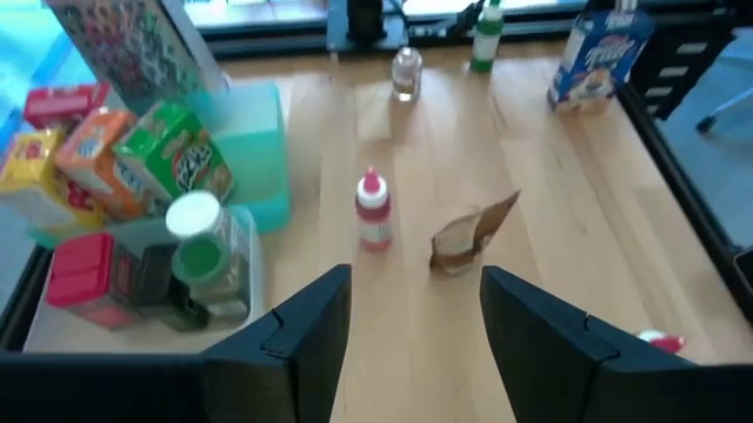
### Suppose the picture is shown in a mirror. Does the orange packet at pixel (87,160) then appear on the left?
no

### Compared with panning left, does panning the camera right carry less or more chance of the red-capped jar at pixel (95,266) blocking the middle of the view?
less

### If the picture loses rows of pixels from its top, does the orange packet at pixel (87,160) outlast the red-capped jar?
no

